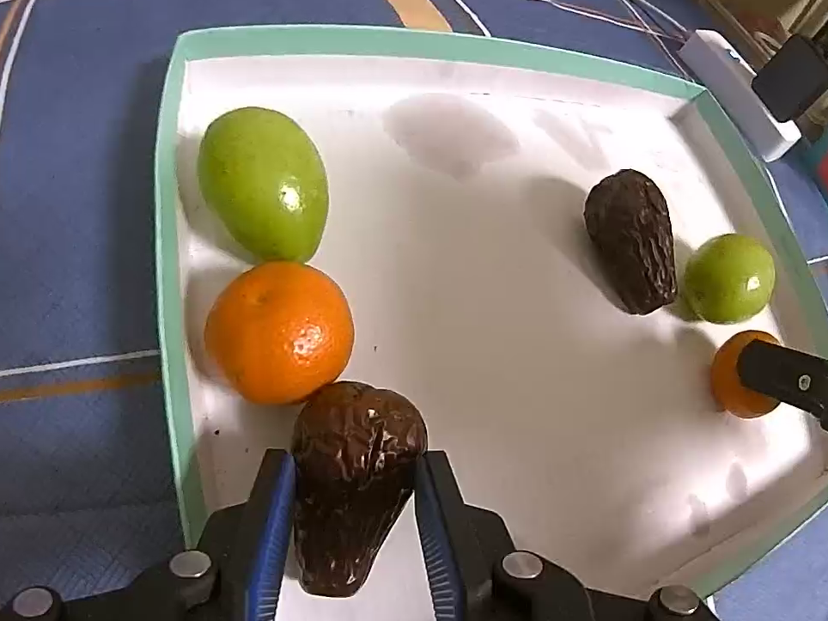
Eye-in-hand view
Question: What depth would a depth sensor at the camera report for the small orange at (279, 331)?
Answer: 12.7 centimeters

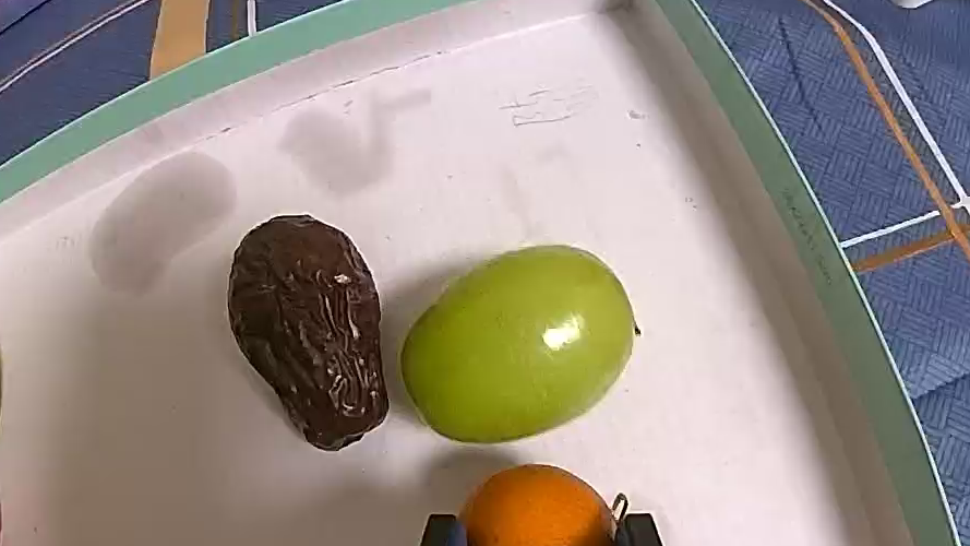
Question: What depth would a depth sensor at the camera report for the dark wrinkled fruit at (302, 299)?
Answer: 14.4 centimeters

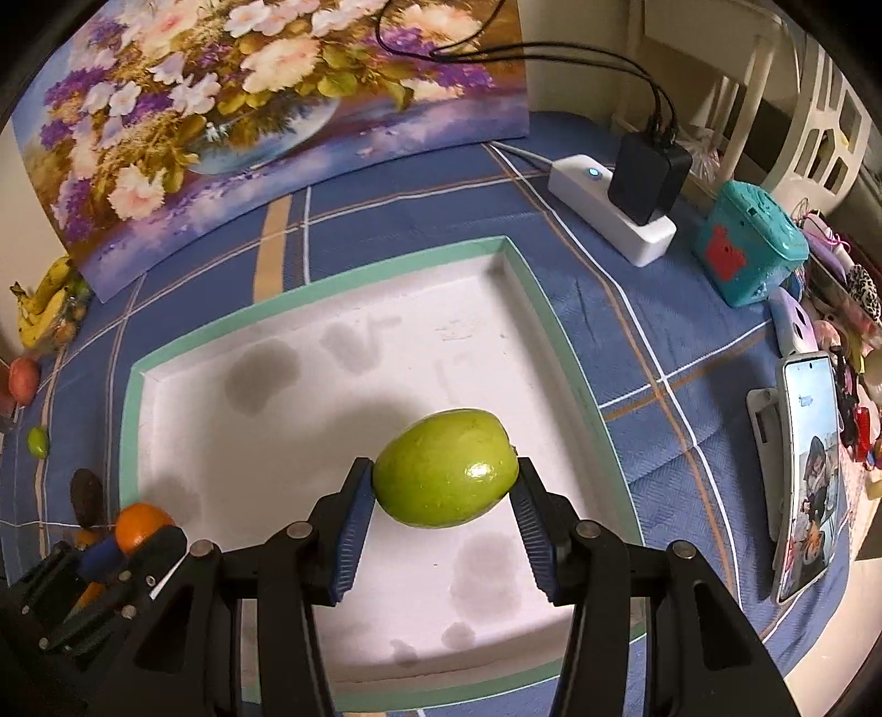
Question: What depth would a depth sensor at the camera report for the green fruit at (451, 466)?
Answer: 9.6 centimeters

